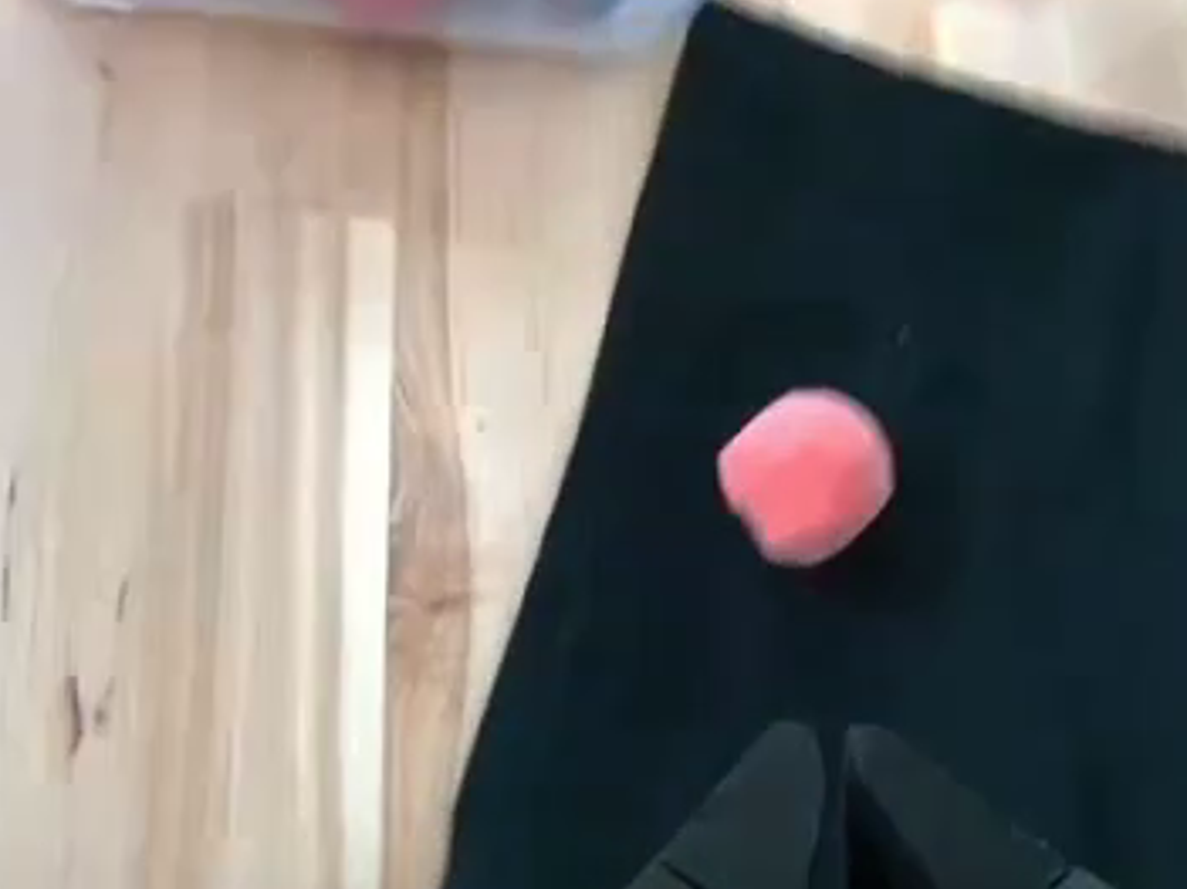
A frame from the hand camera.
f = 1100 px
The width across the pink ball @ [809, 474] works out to 3.3 cm.
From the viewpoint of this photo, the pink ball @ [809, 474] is 20.8 cm away.
